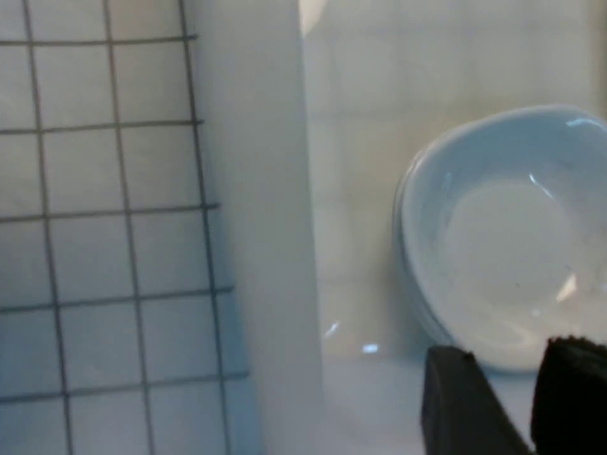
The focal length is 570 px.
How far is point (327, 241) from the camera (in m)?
0.289
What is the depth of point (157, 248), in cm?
27.9
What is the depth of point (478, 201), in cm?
27.4
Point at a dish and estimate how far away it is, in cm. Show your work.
Location: (536, 250)
Opposite edges: (490, 117), (562, 334)
Size in pixels = √((562 - 490)² + (334 - 117)²) = 229 px
Real size ≈ 10.4 cm
Depth = focal length × real size / size in pixels = 570 × 10.4 / 229 = 25.9 cm
